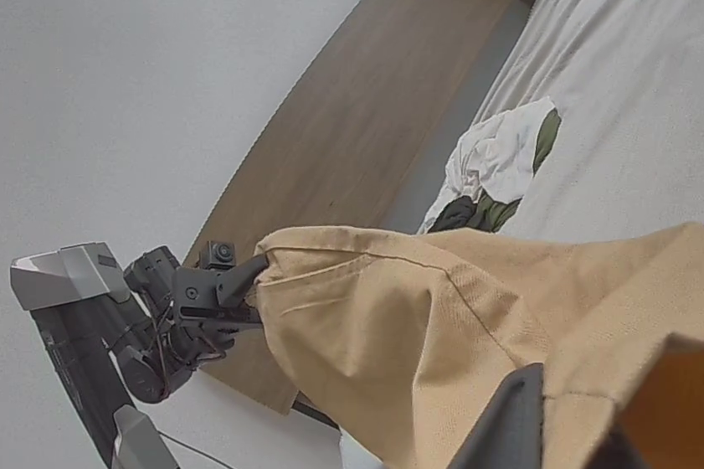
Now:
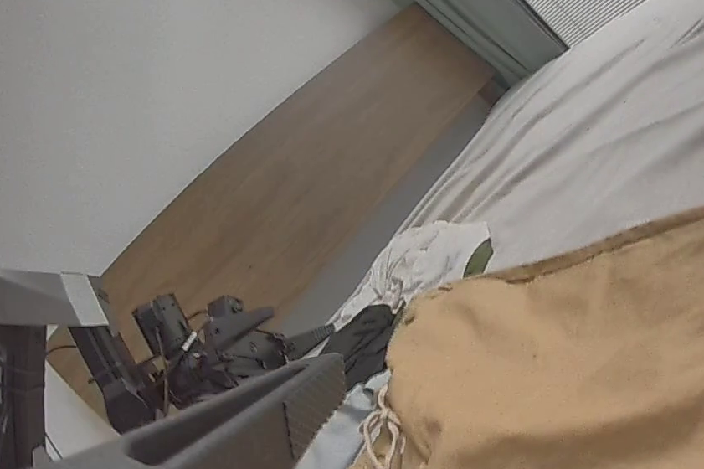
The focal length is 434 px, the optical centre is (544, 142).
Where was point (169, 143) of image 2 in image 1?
[228, 109]
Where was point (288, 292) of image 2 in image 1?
[373, 217]
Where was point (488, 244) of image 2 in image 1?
[555, 114]
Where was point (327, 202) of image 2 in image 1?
[391, 127]
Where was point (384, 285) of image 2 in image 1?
[461, 180]
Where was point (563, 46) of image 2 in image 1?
out of view
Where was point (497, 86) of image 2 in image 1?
out of view
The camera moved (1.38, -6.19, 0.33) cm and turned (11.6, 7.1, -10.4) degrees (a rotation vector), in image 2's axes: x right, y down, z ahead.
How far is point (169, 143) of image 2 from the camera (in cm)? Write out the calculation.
In image 1: (228, 109)
Lens distortion: too large to triangulate
Estimated depth ≈ 92.0 cm
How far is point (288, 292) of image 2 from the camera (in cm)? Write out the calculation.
In image 1: (373, 217)
Lens distortion: too large to triangulate
Estimated depth ≈ 93.5 cm
